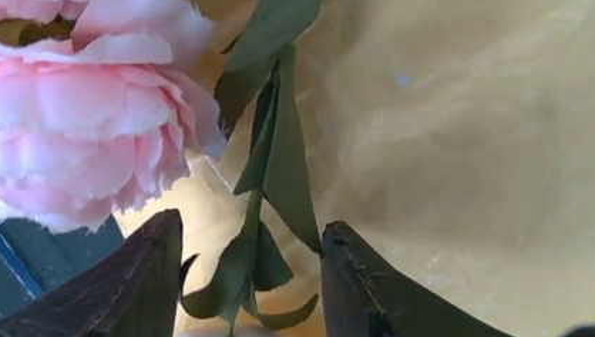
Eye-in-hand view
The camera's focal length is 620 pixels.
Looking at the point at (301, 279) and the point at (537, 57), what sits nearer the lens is the point at (537, 57).
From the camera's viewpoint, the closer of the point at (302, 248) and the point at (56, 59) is the point at (56, 59).
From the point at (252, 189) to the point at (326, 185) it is 2.4 cm.
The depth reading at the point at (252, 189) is 13.8 cm.
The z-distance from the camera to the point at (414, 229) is 15.3 cm.
